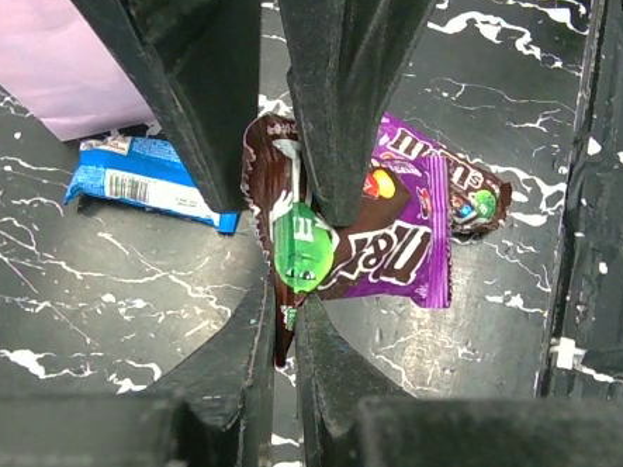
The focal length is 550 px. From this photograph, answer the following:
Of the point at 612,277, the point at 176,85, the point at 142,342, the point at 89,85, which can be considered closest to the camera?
the point at 176,85

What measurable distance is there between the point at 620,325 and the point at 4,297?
1.439 ft

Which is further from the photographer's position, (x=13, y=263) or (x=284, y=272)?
(x=13, y=263)

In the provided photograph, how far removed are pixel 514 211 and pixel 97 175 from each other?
0.980 feet

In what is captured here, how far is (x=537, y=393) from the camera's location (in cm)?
38.4

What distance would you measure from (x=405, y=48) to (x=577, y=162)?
34.0 cm

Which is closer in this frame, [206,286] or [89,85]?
[89,85]

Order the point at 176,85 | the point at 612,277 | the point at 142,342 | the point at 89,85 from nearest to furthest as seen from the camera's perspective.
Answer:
the point at 176,85, the point at 89,85, the point at 142,342, the point at 612,277

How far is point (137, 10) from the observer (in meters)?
0.11

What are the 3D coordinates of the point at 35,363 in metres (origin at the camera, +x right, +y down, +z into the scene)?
(-0.190, 0.089, 0.371)

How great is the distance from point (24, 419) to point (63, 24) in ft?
0.94

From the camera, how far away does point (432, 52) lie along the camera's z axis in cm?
44.0

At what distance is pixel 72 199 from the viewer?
382 mm

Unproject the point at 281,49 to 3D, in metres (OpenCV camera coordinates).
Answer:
(-0.024, -0.145, 0.435)

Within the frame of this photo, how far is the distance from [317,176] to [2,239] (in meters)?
0.35

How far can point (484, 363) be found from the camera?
38.6cm

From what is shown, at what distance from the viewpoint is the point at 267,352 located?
0.10 meters

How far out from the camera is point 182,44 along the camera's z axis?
12.6 cm

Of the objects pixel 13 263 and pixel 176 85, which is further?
pixel 13 263

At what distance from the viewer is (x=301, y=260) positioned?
131 mm

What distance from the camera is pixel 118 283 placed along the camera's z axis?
1.268 ft

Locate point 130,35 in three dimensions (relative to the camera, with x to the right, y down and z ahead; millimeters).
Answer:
(-38, -42, 115)

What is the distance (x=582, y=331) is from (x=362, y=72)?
346mm
